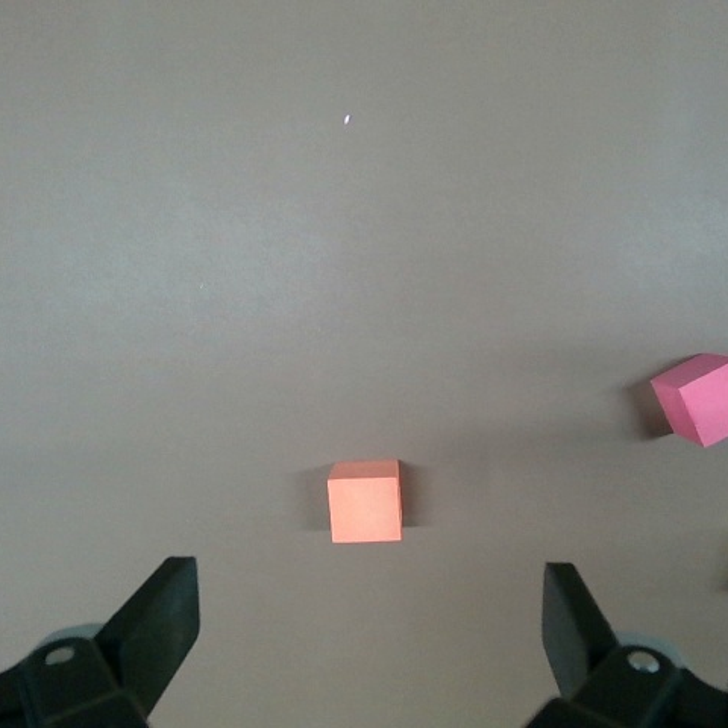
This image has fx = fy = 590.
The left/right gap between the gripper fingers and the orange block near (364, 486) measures 0.029 meters left.
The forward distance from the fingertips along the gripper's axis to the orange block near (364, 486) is 0.355 meters.
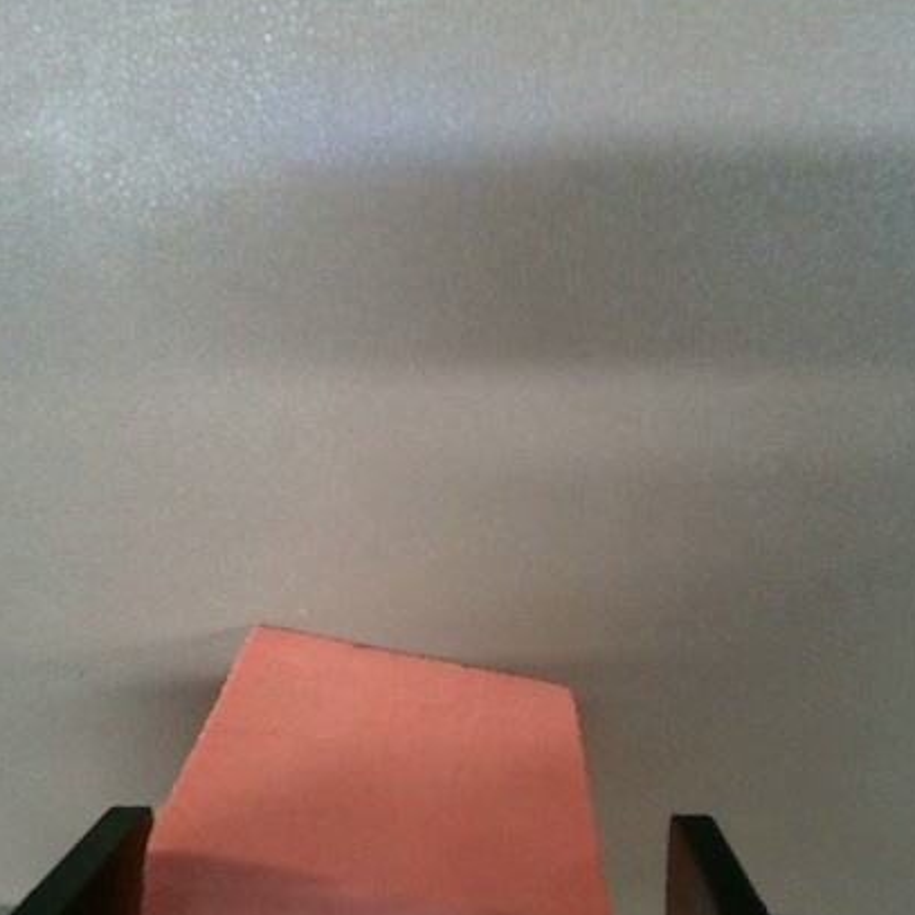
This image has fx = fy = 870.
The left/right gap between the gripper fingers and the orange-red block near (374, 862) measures 0.002 meters left.
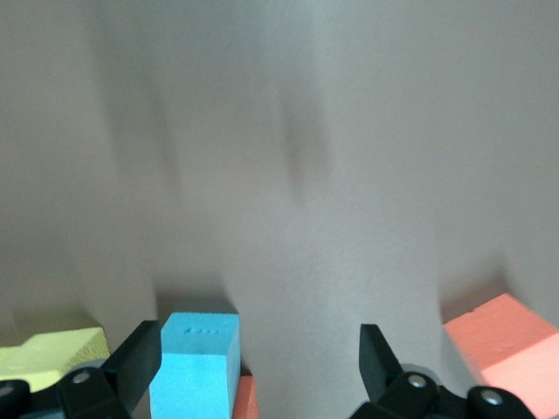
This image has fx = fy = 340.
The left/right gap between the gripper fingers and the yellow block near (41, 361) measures 0.174 meters left.
